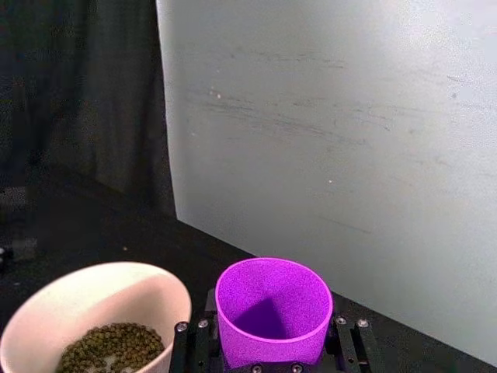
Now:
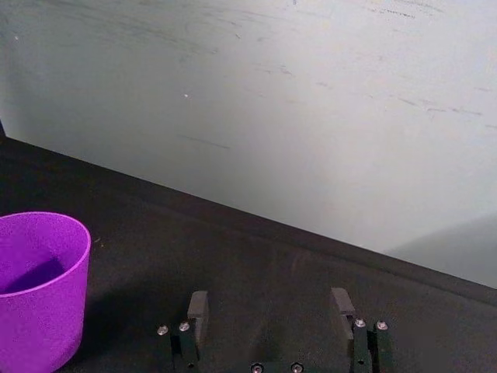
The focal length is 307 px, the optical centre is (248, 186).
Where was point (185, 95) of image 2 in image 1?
[330, 181]
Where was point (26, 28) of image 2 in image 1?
[200, 126]
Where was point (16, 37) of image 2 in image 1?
[192, 133]
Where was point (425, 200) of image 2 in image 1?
out of view
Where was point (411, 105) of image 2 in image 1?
out of view
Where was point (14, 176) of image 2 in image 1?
[203, 267]
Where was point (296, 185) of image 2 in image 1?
[451, 280]
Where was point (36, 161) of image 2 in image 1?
[216, 252]
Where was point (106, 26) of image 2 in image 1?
[263, 123]
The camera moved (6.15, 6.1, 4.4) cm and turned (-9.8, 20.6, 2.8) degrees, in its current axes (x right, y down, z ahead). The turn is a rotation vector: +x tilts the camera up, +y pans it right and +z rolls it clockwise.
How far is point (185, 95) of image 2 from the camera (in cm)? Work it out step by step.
Match in image 1: (330, 181)
Lens distortion: small
Corrected for the turn = (330, 181) rotated by (9.8, -20.6, -2.8) degrees = (216, 127)
Disparity in y = 127 - 95 = 32 px
Pixels from centre = 127 - 186 = -59 px
Depth = (focal length * move down - pixels from centre * move ahead) / disparity = (307 * 6.1 - (-59) * 4.4) / 32 = (1872.7 - (-259.6)) / 32 = 2132.3 / 32 = 66.6 cm
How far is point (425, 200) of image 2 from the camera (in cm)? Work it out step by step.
Match in image 1: out of view, so can't triangulate
Estimated depth ~ 64.1 cm
